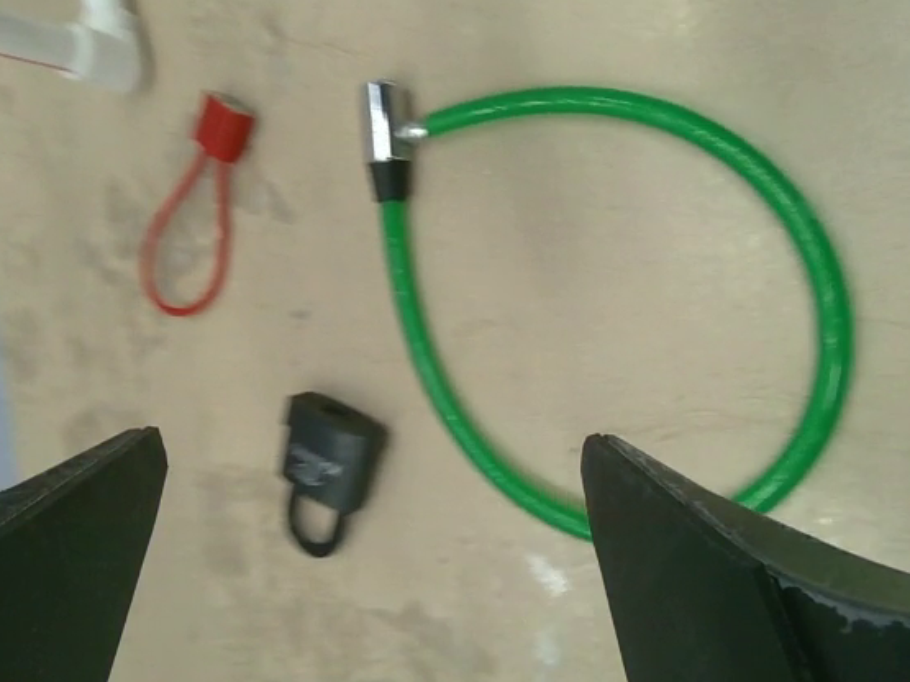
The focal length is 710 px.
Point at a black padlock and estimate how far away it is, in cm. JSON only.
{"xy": [336, 438], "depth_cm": 36.2}
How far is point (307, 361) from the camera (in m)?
0.40
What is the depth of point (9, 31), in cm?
37.7
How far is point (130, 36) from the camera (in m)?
0.45
